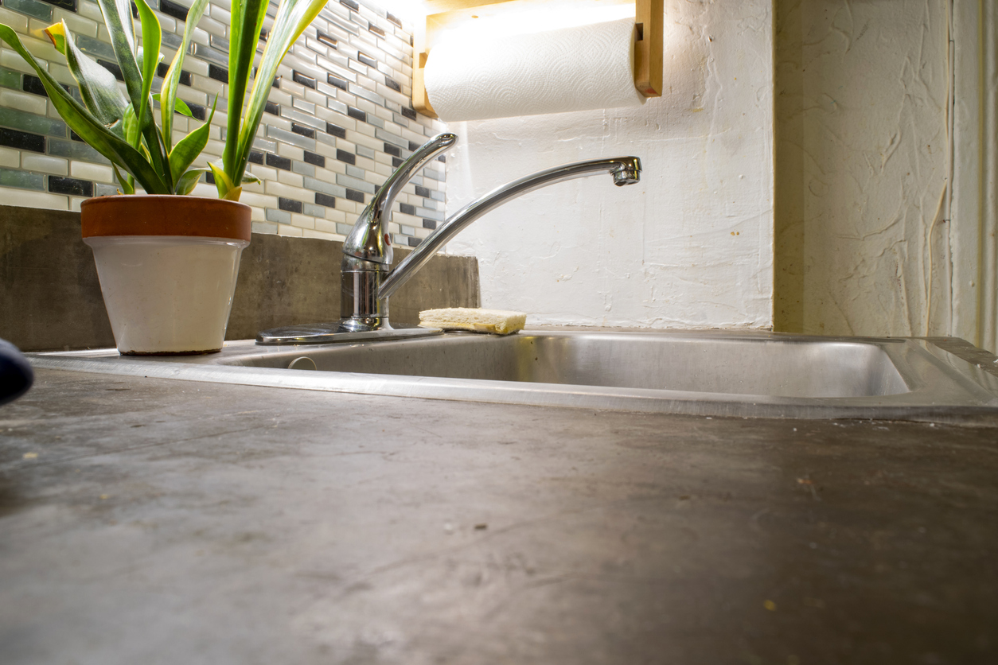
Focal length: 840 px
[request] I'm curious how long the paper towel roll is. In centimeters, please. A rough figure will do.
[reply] 27cm
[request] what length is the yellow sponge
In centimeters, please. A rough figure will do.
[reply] 12cm
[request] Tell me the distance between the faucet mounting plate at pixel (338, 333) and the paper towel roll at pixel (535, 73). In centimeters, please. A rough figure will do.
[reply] 53cm
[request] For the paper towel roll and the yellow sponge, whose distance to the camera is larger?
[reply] The paper towel roll
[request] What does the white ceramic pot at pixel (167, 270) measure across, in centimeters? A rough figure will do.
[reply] 12cm
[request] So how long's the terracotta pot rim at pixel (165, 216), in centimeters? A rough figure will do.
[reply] 12cm
